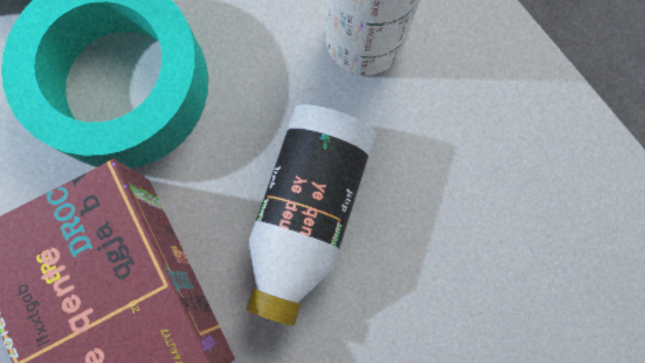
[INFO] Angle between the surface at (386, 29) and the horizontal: 90°
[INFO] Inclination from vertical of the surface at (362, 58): 0°
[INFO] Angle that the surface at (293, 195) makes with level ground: 17°
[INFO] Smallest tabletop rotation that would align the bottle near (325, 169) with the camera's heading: 18°
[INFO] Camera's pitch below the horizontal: 81°
